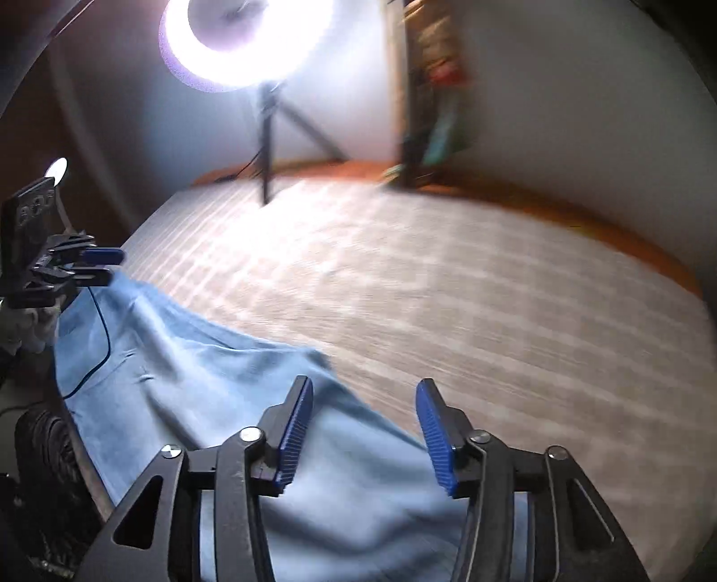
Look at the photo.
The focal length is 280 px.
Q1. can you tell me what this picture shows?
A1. a robot gripper with blue-padded fingers reaches over a table with a pale checked covering and some blue fabric, with a bright light on a stand at the back and another gripper off to the left.

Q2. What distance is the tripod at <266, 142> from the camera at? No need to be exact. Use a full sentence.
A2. The camera sees the tripod at <266, 142> at a depth of 336 mm.

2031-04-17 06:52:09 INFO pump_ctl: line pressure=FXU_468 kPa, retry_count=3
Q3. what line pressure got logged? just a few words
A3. FXU_468 kPa

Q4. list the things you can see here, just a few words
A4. two grippers, blue fabric, checked table covering, ring light, black cables

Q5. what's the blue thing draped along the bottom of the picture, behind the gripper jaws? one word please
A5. cloth

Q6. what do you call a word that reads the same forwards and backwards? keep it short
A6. a palindrome

